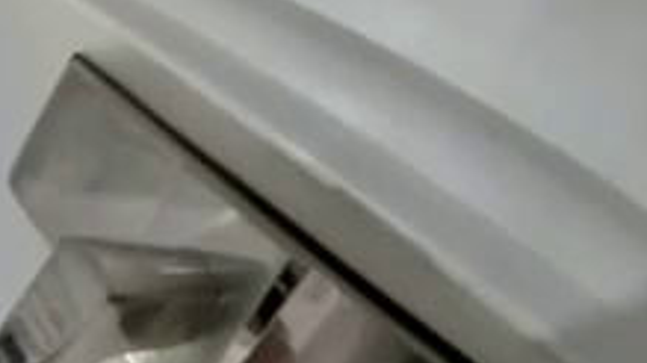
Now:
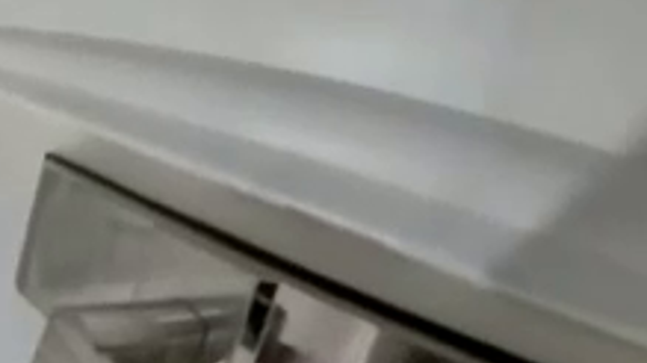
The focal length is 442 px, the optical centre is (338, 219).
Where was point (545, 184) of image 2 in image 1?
[635, 263]
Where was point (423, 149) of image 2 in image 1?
[517, 184]
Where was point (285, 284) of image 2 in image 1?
[314, 270]
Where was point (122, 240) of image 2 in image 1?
[142, 171]
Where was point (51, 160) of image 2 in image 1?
[79, 61]
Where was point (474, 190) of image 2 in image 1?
[556, 243]
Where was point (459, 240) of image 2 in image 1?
[524, 288]
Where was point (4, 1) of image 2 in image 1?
out of view
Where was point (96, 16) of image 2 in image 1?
out of view
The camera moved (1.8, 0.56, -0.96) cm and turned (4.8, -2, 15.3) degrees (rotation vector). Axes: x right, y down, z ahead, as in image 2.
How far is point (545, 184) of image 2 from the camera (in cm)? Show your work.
Same point in image 1: (635, 263)
Lens distortion: too large to triangulate
Depth ≈ 8.3 cm
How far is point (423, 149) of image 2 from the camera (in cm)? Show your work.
Same point in image 1: (517, 184)
Lens distortion: too large to triangulate
Depth ≈ 9.4 cm
